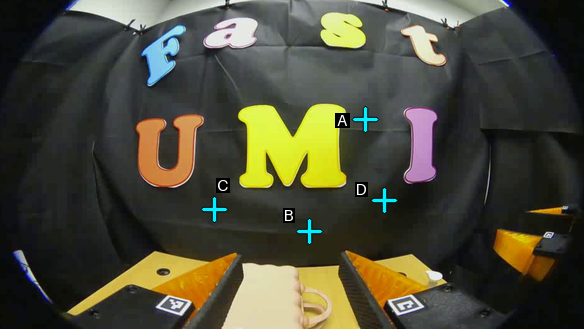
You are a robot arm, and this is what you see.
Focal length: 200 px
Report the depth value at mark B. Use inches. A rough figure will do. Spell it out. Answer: Twenty-four inches
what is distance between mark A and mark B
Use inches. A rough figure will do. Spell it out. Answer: Eighteen inches
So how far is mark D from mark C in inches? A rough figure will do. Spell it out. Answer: Twenty-three inches
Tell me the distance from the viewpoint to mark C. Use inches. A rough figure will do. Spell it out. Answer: Twenty-four inches
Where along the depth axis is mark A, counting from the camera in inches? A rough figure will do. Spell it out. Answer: Twenty-four inches
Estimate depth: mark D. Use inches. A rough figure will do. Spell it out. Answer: Twenty-five inches
